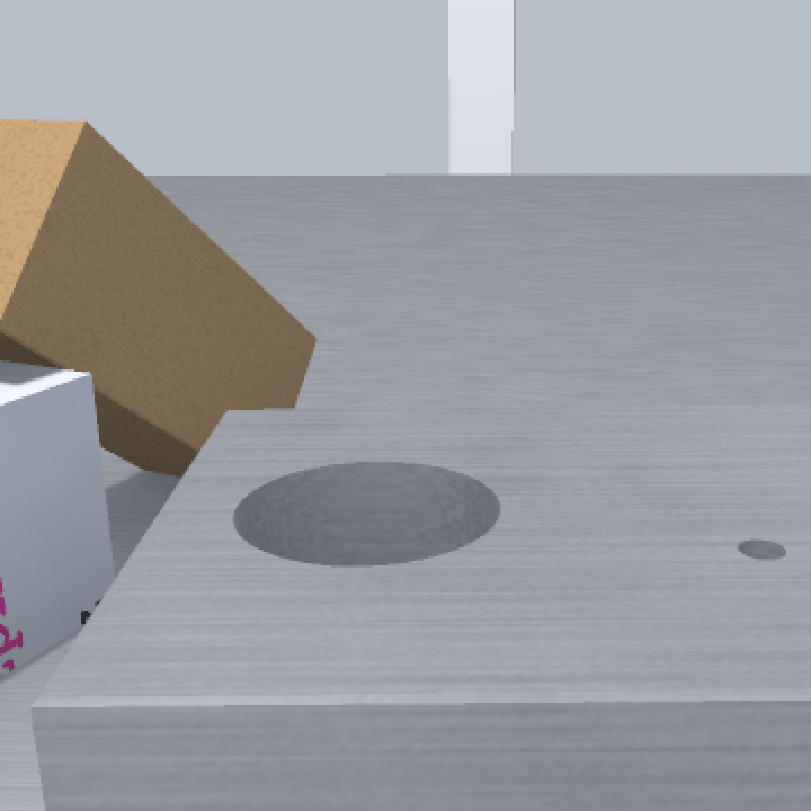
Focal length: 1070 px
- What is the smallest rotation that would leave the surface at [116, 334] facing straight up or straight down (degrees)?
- Around 90°.
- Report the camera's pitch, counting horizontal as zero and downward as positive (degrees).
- Around 17°.
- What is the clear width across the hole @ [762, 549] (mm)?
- Around 4 mm.
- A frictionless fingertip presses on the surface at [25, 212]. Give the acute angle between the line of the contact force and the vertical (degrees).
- Around 52°.
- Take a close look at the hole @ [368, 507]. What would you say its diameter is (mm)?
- Around 26 mm.
